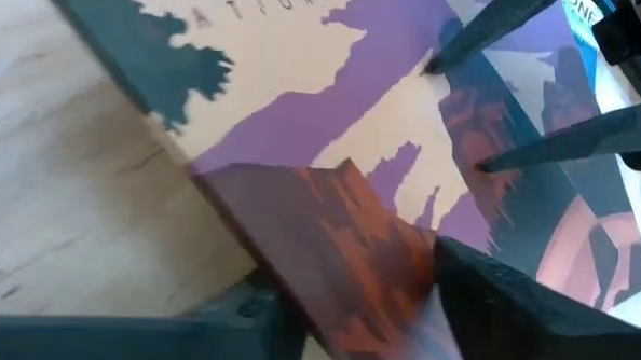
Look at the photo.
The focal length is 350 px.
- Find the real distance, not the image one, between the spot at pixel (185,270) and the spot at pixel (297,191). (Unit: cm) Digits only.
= 3.8
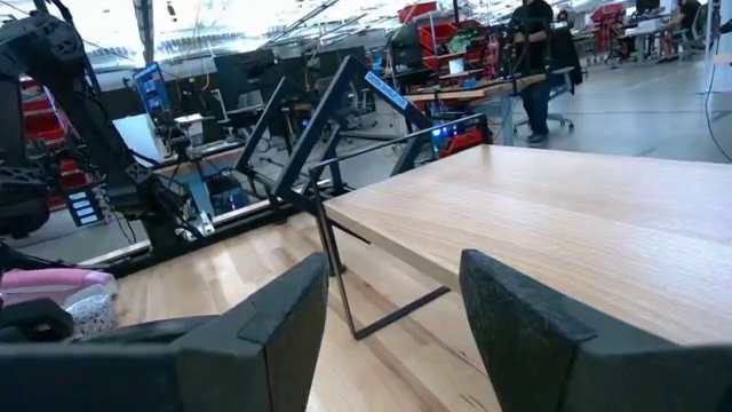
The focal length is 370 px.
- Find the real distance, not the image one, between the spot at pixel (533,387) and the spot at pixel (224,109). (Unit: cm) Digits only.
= 337.5
